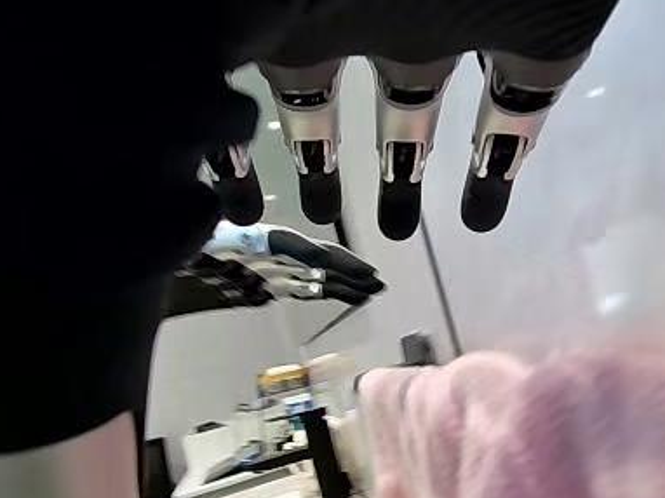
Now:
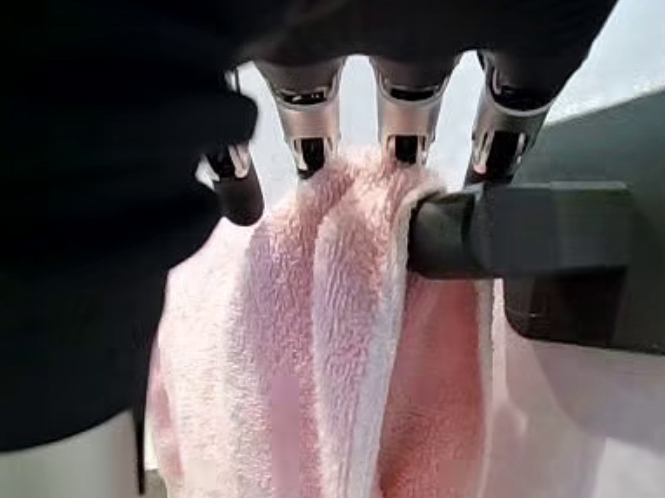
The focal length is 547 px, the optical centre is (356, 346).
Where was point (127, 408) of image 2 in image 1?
on the gripper
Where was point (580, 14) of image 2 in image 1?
on the gripper
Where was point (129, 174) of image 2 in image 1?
on the gripper
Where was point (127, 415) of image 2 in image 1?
on the gripper
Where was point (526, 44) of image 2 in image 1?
on the gripper
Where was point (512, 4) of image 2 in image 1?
on the gripper
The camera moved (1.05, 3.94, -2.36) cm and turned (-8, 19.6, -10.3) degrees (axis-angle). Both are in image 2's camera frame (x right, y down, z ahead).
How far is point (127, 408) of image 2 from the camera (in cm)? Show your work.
In image 1: it moves with the camera, so can't triangulate
Depth by eye ≈ 6.1 cm
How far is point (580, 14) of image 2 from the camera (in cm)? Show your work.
In image 1: it moves with the camera, so can't triangulate
Depth by eye ≈ 7.3 cm
